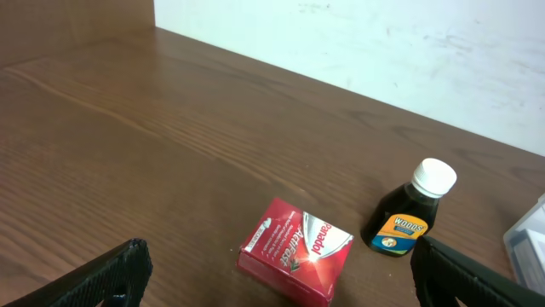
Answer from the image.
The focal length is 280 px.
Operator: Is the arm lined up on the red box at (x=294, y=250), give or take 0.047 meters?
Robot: No
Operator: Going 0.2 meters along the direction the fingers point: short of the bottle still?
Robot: No
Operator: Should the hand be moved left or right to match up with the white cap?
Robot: Right
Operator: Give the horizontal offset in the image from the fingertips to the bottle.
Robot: Right by 0.121 meters
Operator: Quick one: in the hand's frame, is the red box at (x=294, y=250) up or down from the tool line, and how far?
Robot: Down by 0.109 meters
